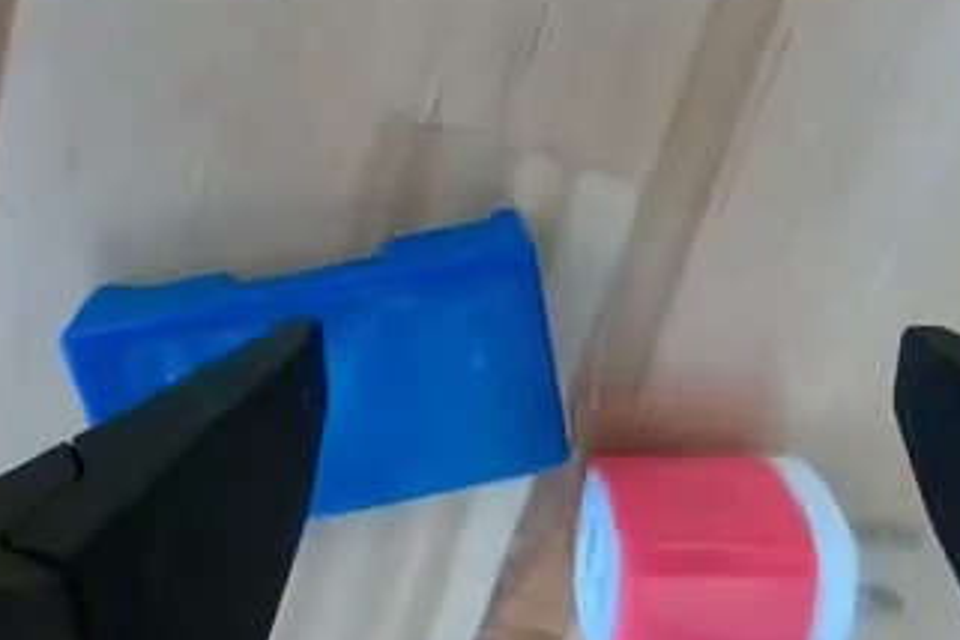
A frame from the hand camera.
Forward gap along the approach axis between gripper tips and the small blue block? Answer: about 0.019 m
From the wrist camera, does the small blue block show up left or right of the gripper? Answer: left
